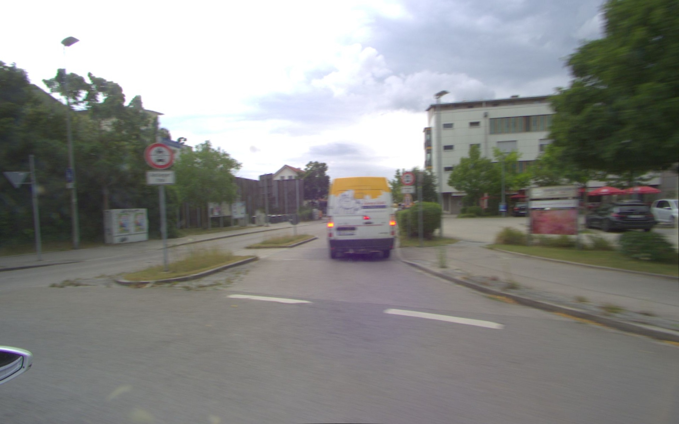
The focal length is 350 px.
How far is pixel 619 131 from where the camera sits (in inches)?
290

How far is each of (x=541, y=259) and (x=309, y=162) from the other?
1637 inches

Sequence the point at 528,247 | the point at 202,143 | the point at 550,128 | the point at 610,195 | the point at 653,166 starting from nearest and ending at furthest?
the point at 653,166 < the point at 550,128 < the point at 528,247 < the point at 202,143 < the point at 610,195

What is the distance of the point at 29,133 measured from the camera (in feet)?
47.5

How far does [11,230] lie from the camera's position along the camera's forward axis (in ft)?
48.2

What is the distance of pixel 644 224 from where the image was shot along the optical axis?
1571 cm

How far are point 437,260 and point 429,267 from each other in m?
1.08

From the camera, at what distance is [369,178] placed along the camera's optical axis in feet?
33.4

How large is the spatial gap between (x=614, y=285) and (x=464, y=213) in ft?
116

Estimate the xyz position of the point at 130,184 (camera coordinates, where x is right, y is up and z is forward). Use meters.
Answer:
(-11.49, 1.81, 19.03)

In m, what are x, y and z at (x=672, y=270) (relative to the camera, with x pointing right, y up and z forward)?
(6.26, -0.94, 6.55)

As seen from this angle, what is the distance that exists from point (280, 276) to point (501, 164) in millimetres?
37664

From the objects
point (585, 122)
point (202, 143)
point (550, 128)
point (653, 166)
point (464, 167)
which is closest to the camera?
point (585, 122)

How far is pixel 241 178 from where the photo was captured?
4103cm

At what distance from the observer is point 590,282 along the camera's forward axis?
614 cm

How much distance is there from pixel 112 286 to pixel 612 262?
10.5 m

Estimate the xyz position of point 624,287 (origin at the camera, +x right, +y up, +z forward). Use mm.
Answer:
(4637, -1083, 5658)

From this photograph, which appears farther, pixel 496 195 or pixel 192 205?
pixel 496 195

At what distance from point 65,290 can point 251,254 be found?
5096 millimetres

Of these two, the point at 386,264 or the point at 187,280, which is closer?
the point at 187,280

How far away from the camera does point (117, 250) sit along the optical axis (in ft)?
46.7

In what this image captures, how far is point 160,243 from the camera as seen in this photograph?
16390 millimetres

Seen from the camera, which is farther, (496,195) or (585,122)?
(496,195)
